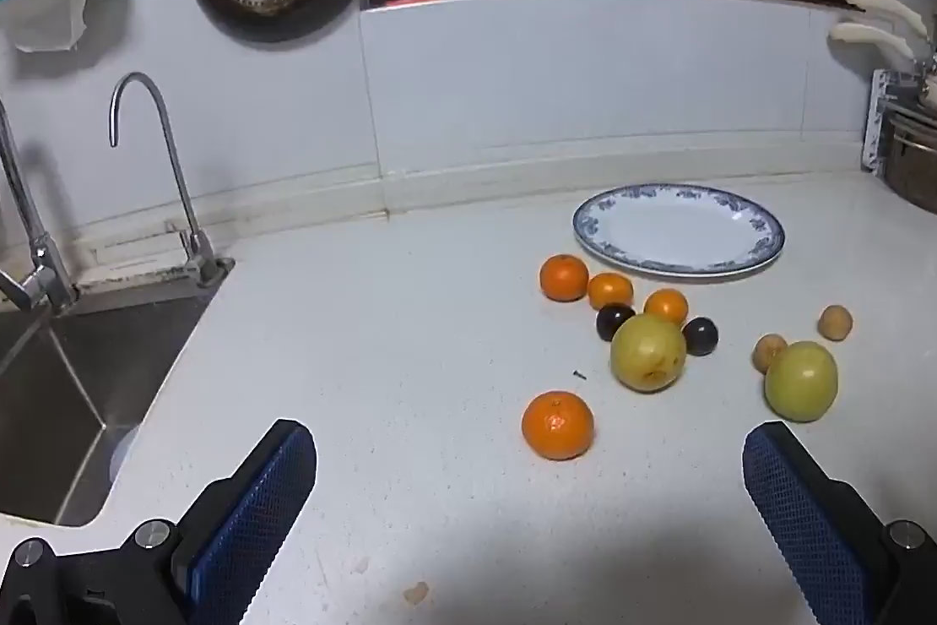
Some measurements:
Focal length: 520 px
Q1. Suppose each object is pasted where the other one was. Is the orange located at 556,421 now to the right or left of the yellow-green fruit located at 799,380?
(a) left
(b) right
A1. (b)

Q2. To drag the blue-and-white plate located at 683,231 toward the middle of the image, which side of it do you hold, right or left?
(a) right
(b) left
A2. (b)

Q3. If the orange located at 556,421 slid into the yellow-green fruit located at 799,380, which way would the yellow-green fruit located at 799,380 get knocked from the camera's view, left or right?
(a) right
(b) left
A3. (a)

